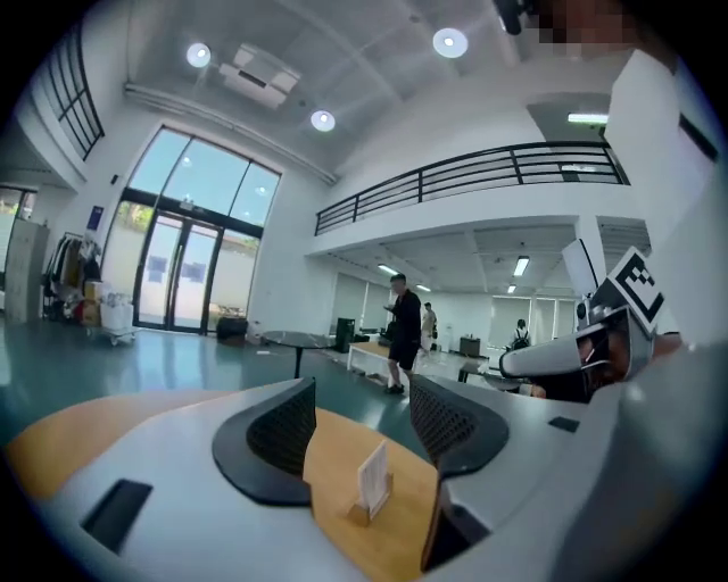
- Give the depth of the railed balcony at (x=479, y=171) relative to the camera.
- 1.85m.
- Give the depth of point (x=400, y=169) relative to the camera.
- 2.88m.
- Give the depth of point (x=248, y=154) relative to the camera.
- 3.04m.
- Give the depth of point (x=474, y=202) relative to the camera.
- 1.74m.
